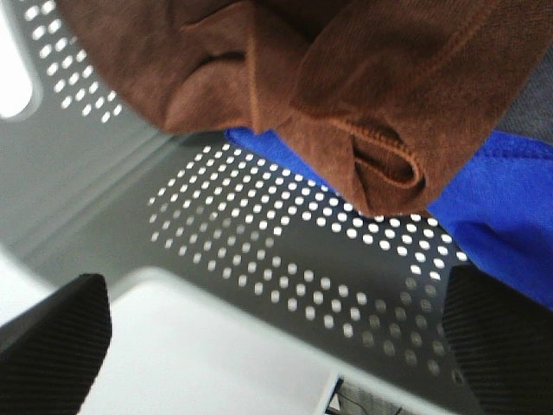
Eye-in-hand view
From the viewpoint of this photo, the brown towel at pixel 346,77 is 17.6 cm away.
The camera's distance to the blue cloth at pixel 510,215 comes out to 22.4 cm.
The depth of point 22,221 is 24.7 cm.
The z-distance from the camera to point 543,328 is 8.5 cm.
Of the two, point 215,172 and point 313,303, the one nearest the camera is point 313,303.
Of point 426,55 and point 543,296, the one with the larger depth is point 543,296.
